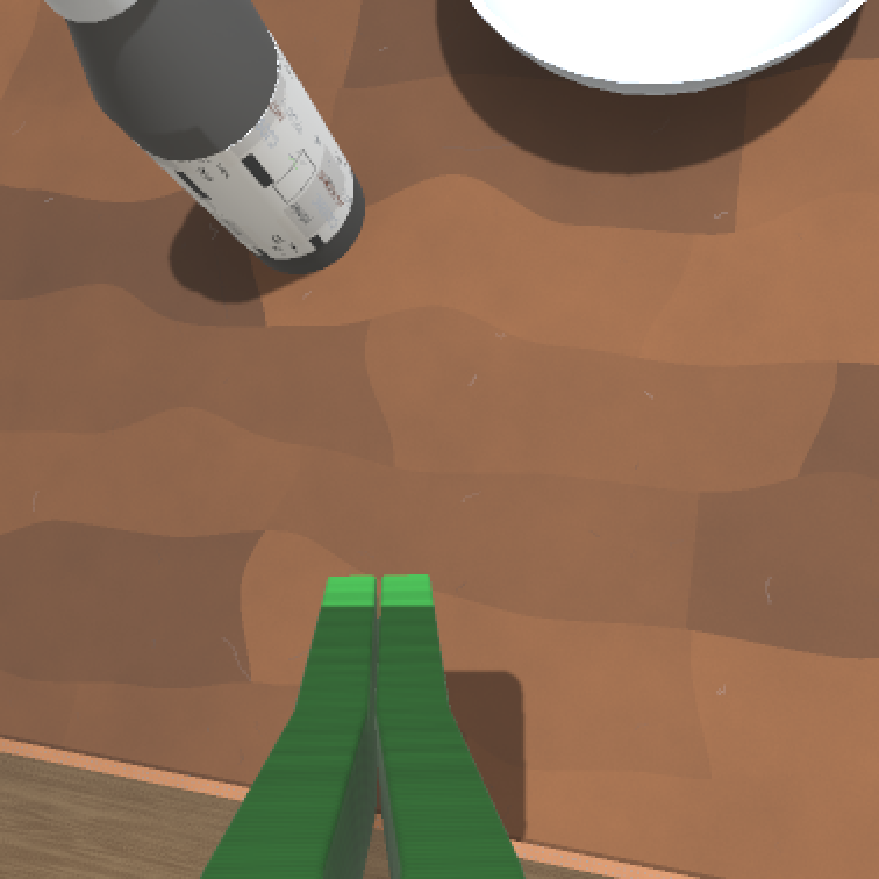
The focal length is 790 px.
The fingertips would draw even with the bottle after a forward move of 118 mm.
The left/right gap between the gripper fingers and the bottle measures 43 mm to the left.
To point right at the point at (680,122), I need to shift 98 mm to the right and 50 mm up.
The left-right offset of the point at (82,461) with respect to the end effector is 120 mm to the left.
